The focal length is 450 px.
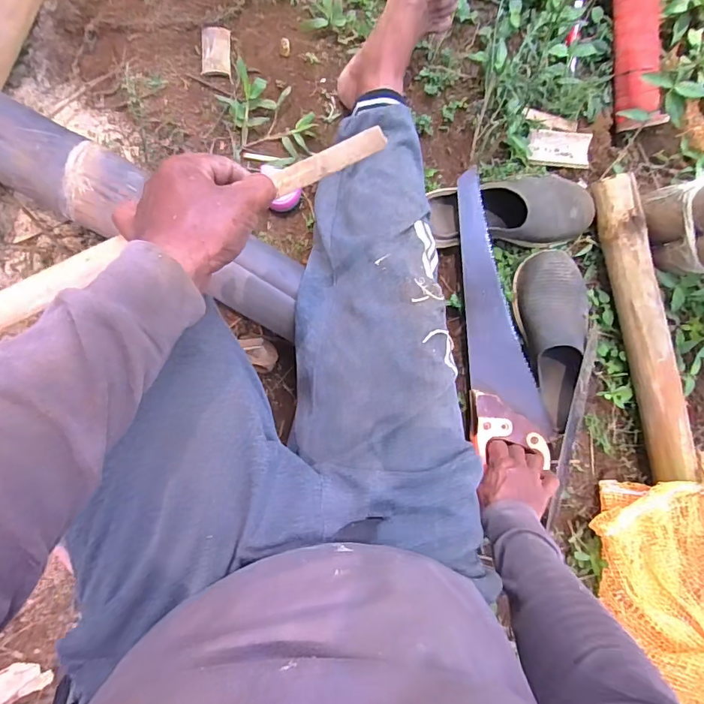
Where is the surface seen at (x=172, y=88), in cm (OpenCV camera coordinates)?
(-27.2, -39.9, 67.9)

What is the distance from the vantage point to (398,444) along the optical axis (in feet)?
1.49

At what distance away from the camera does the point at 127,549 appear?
13.36 inches

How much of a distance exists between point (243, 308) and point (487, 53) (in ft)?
1.76

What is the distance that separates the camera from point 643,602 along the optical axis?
62.1 cm

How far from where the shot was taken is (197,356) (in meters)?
0.37

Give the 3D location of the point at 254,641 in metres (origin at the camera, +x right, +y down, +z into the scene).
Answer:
(-0.054, 0.160, 0.248)

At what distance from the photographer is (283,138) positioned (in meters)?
0.68

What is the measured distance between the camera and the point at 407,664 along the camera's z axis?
0.25 metres

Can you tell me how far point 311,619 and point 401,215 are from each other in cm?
44.1

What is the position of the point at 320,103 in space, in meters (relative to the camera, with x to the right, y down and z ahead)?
(-0.050, -0.389, 0.705)

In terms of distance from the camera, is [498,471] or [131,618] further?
[498,471]

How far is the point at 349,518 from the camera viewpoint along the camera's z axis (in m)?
0.41

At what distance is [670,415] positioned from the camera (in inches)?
25.06

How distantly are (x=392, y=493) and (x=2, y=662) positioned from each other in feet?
1.98

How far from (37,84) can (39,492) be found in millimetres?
710

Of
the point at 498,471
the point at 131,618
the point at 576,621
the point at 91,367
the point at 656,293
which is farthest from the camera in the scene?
the point at 656,293

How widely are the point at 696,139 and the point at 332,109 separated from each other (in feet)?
1.88

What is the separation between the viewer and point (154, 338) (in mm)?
265

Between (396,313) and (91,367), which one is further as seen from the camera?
(396,313)

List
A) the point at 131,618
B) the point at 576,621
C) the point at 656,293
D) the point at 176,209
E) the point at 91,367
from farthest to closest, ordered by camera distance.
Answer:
the point at 656,293 > the point at 576,621 > the point at 131,618 > the point at 176,209 > the point at 91,367

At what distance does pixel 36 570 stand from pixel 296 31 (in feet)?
2.59

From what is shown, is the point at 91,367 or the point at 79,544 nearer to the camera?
the point at 91,367
